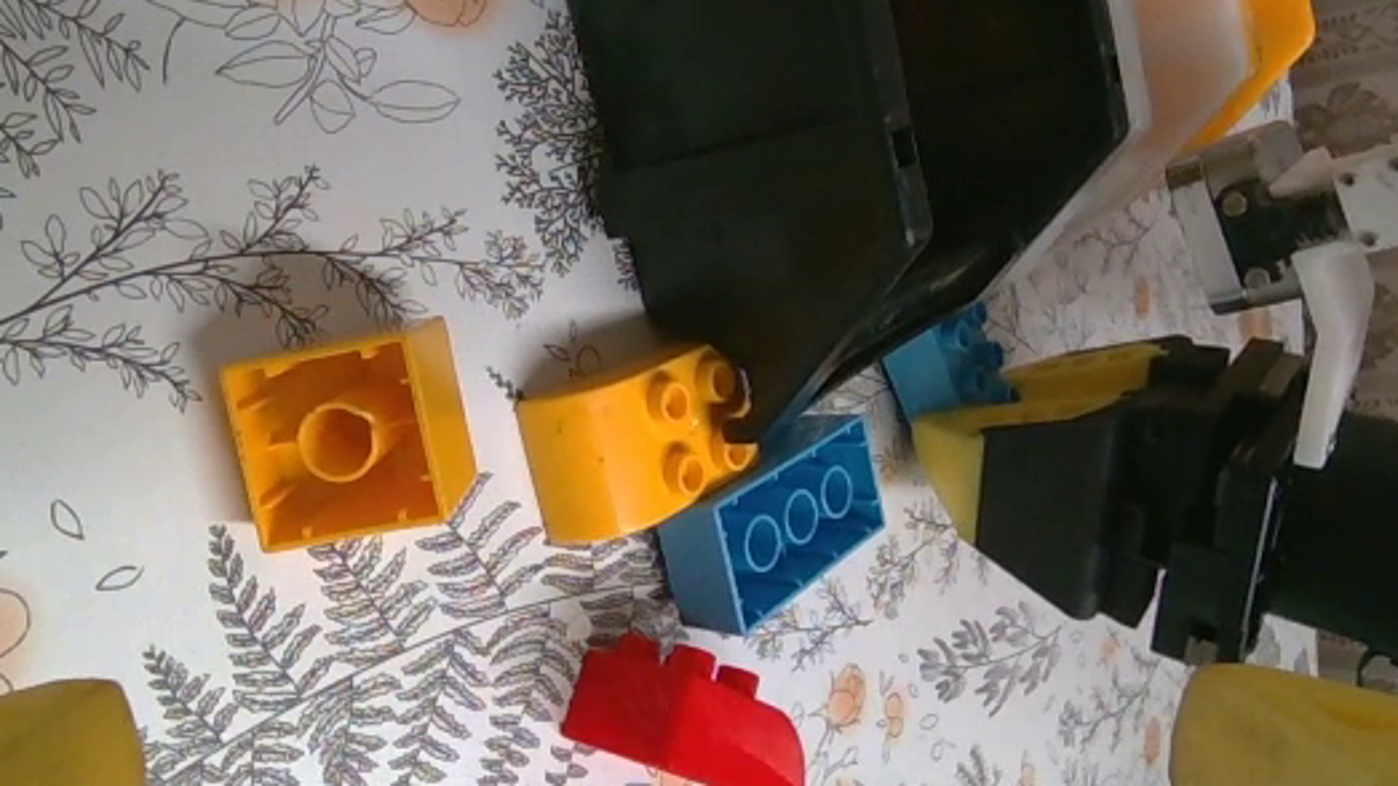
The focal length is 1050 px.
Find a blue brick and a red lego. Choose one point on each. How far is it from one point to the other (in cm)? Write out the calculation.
Blue brick: pixel (760, 538), depth ≈ 24.5 cm
Red lego: pixel (682, 717), depth ≈ 20.5 cm
Difference in the image plane ≈ 3.4 cm
Depth difference = 24.5 - 20.5 = 4.0 cm
Total distance = sqrt(difference in the image plane^2 + depth difference^2) = sqrt(3.4^2 + 4.0^2) = 5.2 cm
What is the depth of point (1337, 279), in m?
0.229
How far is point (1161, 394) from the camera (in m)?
0.274
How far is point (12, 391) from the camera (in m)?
0.152
